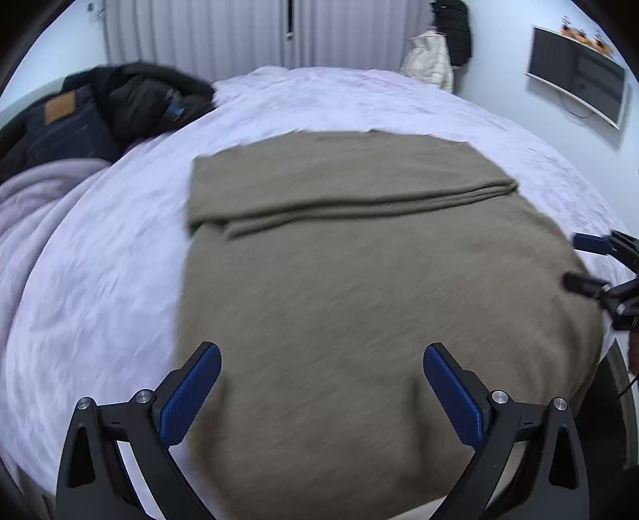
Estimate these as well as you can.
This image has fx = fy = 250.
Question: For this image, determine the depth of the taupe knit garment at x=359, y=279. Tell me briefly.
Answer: Roughly 173 millimetres from the viewpoint.

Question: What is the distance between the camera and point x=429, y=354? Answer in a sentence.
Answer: Point x=429, y=354 sits about 102 millimetres away.

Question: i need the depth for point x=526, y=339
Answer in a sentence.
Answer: I'd say 135 millimetres.

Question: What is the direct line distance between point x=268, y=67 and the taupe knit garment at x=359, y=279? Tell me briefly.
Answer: Somewhere around 1548 millimetres.

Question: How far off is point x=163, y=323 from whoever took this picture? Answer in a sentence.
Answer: Its depth is about 150 millimetres.

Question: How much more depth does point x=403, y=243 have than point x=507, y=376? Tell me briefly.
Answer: 75 millimetres, approximately.

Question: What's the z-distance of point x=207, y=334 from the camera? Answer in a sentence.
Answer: That's 145 millimetres.

